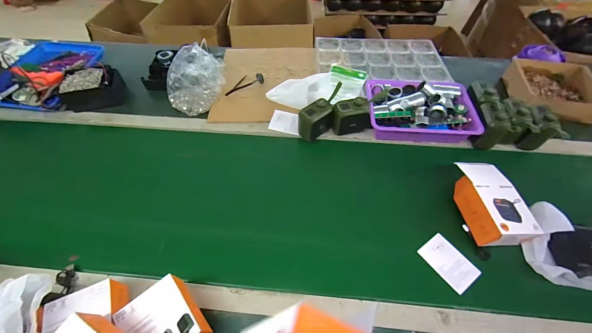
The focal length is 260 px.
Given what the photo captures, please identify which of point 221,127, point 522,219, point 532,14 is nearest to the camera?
point 522,219

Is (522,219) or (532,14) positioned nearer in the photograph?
(522,219)

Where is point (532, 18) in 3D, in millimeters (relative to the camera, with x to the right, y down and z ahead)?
(1123, -704, 1227)

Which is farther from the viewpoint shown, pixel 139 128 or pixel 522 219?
pixel 139 128

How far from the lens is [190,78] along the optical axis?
0.77 m

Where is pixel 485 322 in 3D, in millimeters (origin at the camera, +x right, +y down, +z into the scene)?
(336, 277, 457)

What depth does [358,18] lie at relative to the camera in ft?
5.30

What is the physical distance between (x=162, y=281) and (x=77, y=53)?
0.94 meters

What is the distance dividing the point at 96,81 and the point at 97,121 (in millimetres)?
116

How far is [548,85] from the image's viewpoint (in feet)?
2.52

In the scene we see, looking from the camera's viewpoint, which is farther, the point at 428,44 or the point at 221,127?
the point at 428,44

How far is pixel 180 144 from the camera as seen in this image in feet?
2.57

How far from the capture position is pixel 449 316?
1.505 ft

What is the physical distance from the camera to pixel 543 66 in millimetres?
796

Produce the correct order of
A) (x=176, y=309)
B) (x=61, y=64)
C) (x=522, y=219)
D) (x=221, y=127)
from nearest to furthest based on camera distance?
(x=176, y=309) < (x=522, y=219) < (x=221, y=127) < (x=61, y=64)

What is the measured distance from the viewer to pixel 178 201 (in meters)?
0.82

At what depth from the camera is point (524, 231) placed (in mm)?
480

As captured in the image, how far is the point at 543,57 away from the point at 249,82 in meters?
0.95

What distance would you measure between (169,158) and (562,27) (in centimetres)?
182.4

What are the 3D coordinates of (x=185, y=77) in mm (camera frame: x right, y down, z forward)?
(-328, -265, 766)

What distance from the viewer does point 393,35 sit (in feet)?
4.99

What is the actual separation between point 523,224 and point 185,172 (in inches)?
33.30

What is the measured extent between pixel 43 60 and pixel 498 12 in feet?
7.26
